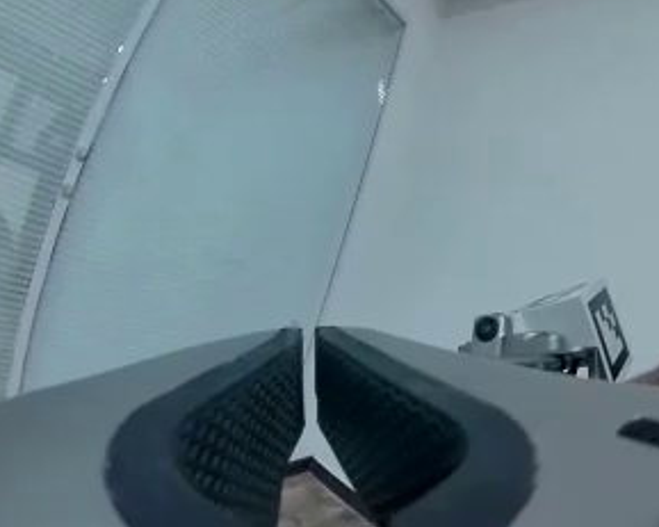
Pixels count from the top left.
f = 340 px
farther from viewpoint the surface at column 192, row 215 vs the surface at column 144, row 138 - the surface at column 192, row 215
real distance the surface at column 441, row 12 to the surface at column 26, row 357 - 235 centimetres
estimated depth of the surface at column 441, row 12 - 152 centimetres
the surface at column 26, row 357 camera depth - 83 centimetres
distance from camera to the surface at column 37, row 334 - 84 centimetres
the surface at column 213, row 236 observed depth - 113 centimetres
